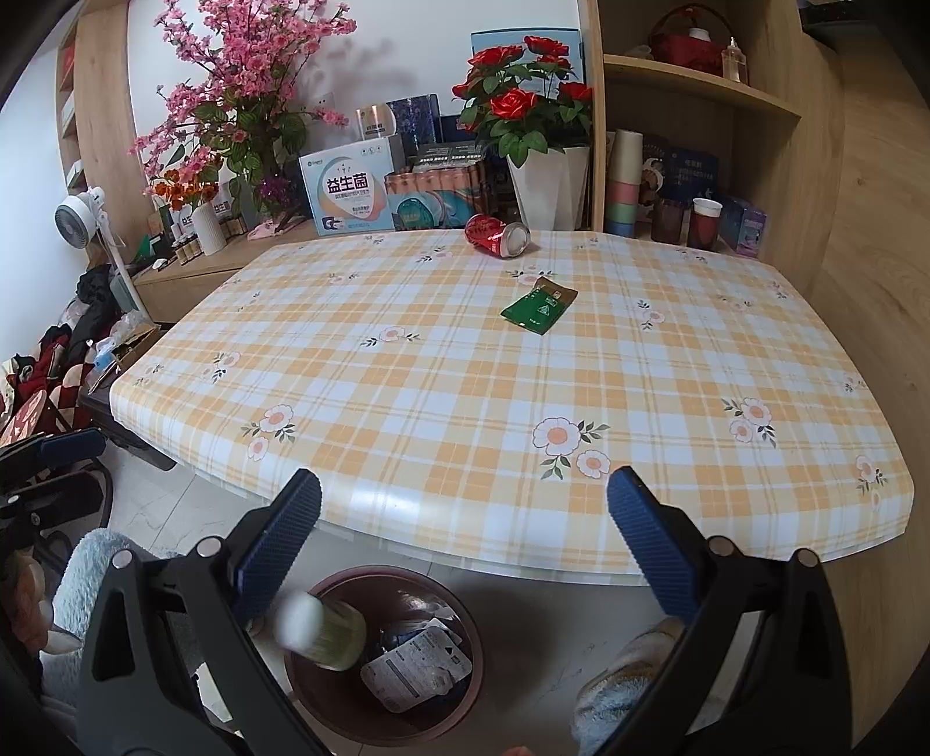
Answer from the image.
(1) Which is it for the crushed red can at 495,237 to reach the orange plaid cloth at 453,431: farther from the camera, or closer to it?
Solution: closer
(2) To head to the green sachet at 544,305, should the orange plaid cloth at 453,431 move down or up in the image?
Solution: up
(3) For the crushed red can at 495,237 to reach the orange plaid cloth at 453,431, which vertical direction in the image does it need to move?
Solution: down
